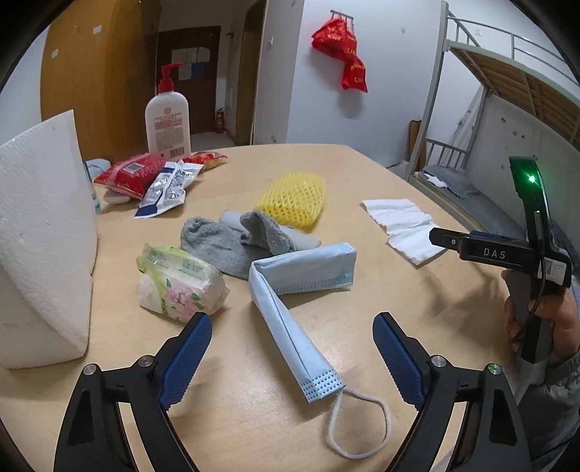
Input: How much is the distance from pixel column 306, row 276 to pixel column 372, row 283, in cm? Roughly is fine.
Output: ~7 centimeters
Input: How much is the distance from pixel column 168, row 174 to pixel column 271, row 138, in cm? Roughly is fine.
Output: ~166 centimeters
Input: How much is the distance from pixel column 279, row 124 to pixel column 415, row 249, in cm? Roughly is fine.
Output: ~165 centimeters
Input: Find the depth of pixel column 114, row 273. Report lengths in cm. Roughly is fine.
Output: ~17 centimeters
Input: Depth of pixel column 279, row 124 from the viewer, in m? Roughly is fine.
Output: ~1.53 meters
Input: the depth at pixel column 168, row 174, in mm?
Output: ~286 millimeters
